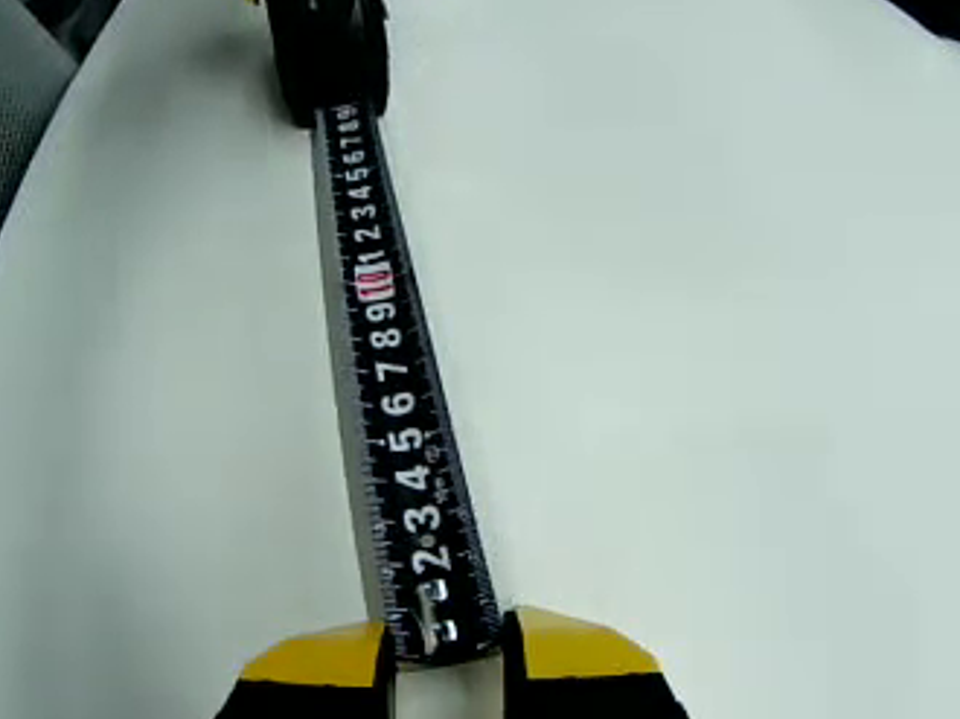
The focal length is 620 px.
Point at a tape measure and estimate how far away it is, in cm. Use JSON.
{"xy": [417, 516], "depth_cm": 13.4}
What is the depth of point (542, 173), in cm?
21.4
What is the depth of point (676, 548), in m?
0.14
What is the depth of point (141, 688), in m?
0.12
